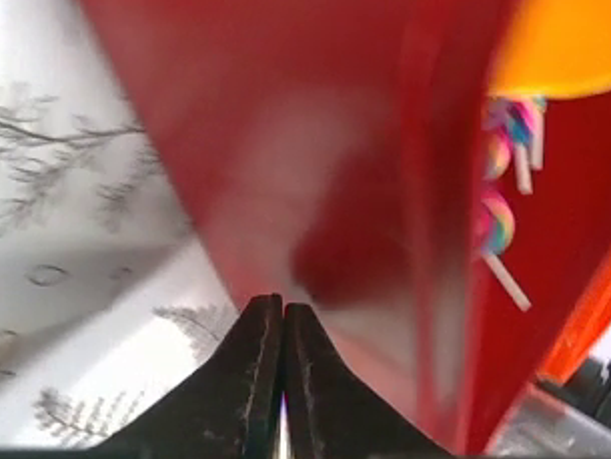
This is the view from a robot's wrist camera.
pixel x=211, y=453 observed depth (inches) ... 3.0
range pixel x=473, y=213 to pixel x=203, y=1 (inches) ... 1.5
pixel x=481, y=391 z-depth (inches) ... 9.0
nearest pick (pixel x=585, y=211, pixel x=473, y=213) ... pixel x=473, y=213
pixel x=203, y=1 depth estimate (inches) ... 3.3
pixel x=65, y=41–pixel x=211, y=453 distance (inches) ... 2.4
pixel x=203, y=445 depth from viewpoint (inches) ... 3.1
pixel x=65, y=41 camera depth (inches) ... 4.2
